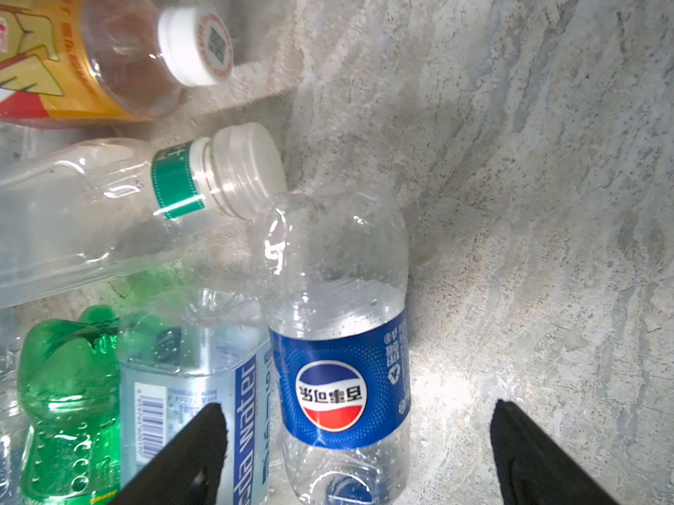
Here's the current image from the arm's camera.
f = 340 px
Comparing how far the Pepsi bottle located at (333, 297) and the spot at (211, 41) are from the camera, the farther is the spot at (211, 41).
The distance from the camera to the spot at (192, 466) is 8 centimetres.
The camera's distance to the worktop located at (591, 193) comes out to 14 centimetres.
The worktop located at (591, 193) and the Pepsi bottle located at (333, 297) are 12 centimetres apart.
